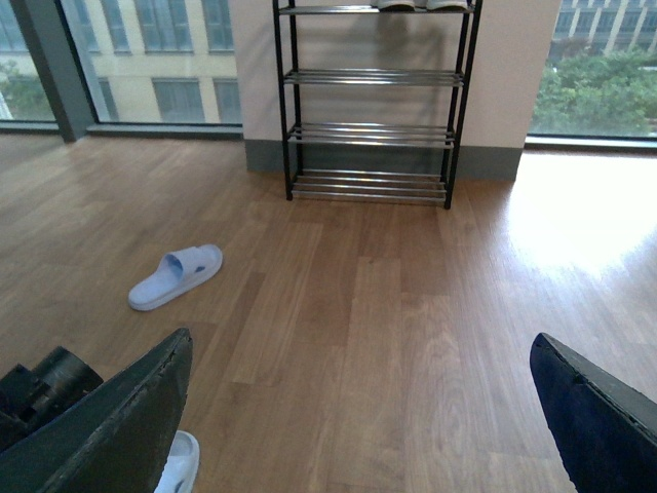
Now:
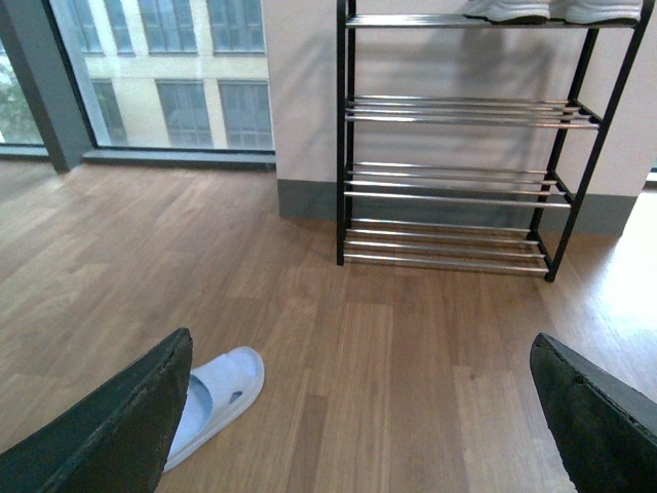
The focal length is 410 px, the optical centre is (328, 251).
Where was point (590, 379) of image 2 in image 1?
on the gripper
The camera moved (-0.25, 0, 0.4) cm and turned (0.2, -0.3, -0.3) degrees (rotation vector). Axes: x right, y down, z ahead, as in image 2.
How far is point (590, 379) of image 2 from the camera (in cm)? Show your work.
Same point in image 1: it moves with the camera, so can't triangulate
Depth: about 8.0 cm
